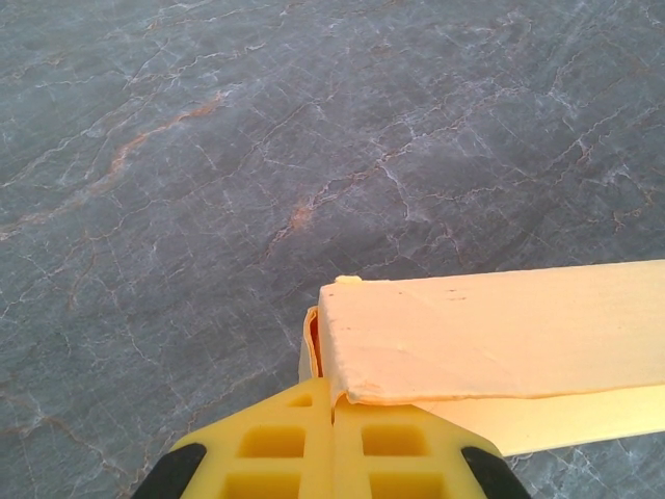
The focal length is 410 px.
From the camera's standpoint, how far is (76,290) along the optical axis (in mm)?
205

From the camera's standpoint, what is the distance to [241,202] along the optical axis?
9.22 inches

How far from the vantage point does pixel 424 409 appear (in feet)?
0.258

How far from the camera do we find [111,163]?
9.39 inches

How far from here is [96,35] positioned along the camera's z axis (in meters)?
0.283

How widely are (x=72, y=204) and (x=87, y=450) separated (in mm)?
129

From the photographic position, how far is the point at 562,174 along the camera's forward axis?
0.262 meters

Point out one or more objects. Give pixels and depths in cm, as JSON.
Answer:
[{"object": "paper box", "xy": [499, 333], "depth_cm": 9.3}]

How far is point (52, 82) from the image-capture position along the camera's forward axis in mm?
262

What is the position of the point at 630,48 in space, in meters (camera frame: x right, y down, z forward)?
(0.240, -0.160, 0.322)

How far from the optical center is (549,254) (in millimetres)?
235

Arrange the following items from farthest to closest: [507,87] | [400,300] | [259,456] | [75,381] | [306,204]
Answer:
1. [507,87]
2. [306,204]
3. [75,381]
4. [400,300]
5. [259,456]

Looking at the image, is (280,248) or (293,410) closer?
(293,410)

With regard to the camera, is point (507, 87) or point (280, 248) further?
point (507, 87)

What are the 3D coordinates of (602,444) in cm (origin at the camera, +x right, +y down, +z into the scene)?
(13.0, 9.2, 19.1)

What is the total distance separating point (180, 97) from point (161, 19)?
0.259 ft

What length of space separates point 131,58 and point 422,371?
0.291 metres

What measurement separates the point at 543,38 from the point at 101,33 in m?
0.331
